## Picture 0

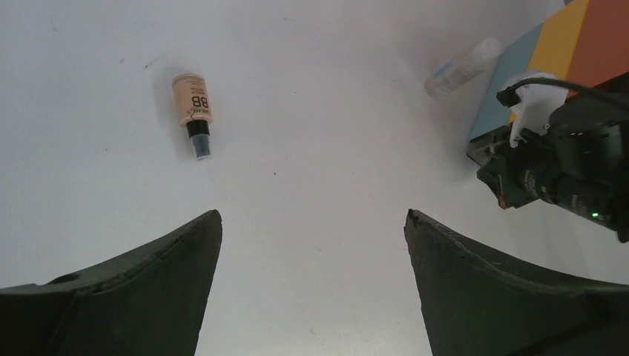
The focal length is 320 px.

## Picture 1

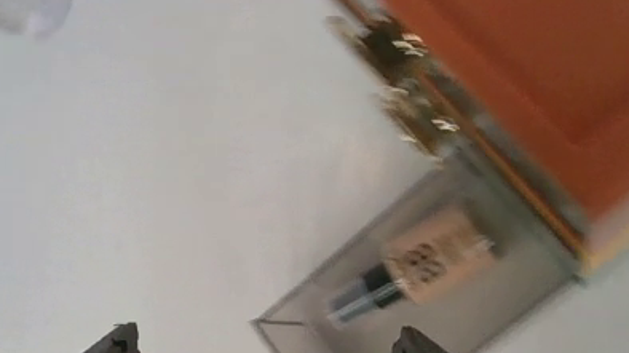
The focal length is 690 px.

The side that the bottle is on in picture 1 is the right.
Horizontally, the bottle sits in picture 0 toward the right.
